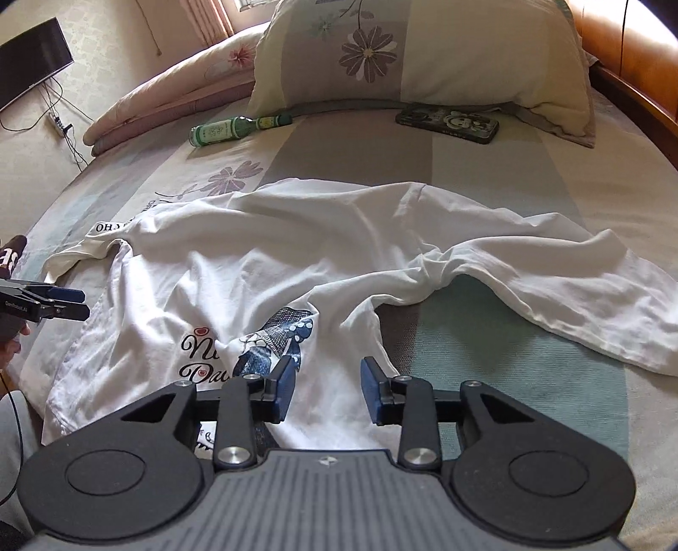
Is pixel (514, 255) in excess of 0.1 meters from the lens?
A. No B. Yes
B.
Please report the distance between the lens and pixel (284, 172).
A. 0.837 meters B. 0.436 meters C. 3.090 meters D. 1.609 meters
B.
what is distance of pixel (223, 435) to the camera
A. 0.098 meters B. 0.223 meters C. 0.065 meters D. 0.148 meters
C.
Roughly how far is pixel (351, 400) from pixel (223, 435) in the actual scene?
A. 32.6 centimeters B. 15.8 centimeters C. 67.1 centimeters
B.
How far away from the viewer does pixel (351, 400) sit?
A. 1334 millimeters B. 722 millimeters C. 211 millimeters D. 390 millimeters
C.
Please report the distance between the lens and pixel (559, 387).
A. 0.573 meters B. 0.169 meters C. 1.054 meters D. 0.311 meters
B.
